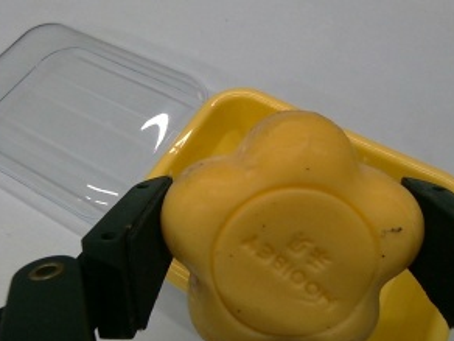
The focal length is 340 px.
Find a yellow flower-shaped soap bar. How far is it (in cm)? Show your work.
Location: (294, 226)
Edges: (197, 164), (372, 327)
Apparent span = √((372 - 197)² + (327 - 164)²) = 239 px
True span ≈ 5.3 cm
Distance from the camera = focal length · true span / apparent span = 340 · 5.3 / 239 = 7.5 cm
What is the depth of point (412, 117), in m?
0.196
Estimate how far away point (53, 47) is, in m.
0.227
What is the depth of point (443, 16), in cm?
23.0
